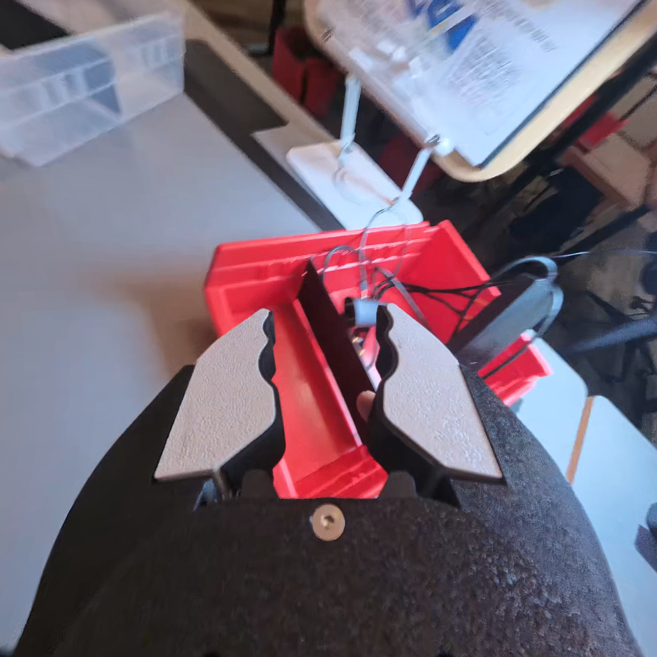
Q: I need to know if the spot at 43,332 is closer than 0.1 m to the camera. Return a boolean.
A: False
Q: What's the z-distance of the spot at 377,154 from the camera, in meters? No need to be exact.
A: Around 1.93 m.
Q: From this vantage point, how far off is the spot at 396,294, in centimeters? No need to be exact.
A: Around 40 cm.
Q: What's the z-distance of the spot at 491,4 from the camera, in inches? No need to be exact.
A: Around 10 in.
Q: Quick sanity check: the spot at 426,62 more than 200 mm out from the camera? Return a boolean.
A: True
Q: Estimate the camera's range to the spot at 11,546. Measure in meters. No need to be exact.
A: Around 0.19 m.
